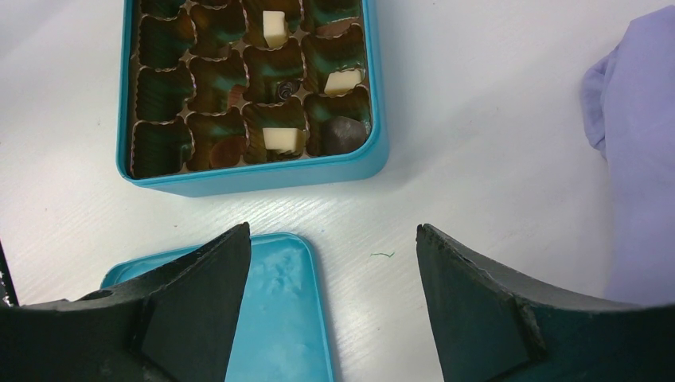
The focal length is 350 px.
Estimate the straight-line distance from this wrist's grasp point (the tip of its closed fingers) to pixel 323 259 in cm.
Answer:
10.7

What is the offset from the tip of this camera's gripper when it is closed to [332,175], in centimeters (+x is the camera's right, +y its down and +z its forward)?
(-0.1, -2.8, 8.4)

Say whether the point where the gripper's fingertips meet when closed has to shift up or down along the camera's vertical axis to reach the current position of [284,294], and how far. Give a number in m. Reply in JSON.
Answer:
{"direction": "down", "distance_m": 0.058}

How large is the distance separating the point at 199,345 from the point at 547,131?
23.9cm

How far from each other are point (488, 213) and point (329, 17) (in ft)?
0.590

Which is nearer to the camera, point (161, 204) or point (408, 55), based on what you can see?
point (408, 55)

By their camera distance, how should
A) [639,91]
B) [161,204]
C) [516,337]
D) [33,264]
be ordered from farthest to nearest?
[33,264] → [161,204] → [639,91] → [516,337]

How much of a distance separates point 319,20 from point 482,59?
12.1cm

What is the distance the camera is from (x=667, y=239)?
14.7cm

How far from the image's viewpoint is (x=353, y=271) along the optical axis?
0.245 metres

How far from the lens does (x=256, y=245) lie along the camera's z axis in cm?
26.3

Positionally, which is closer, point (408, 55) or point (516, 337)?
point (516, 337)

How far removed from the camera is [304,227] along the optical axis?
10.17 inches

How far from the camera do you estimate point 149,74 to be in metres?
0.256

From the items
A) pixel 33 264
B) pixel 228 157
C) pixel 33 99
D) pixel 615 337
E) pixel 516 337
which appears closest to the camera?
pixel 615 337

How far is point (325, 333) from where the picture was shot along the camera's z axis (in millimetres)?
238

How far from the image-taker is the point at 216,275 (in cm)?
10.5

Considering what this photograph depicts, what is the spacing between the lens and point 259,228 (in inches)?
10.49

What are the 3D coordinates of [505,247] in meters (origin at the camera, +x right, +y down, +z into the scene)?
(0.111, 0.036, 0.224)

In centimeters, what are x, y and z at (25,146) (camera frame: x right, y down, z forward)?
(-30.8, -4.6, 33.9)

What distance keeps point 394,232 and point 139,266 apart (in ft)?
0.692

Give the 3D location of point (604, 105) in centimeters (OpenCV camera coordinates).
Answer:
(13.2, -4.3, 16.8)

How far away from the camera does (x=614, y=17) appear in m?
0.230

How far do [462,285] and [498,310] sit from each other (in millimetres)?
21

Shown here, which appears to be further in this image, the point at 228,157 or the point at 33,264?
the point at 33,264

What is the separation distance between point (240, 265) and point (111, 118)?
10.71 inches

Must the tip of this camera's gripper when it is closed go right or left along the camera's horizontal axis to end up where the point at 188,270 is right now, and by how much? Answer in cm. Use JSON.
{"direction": "left", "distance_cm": 3.8}
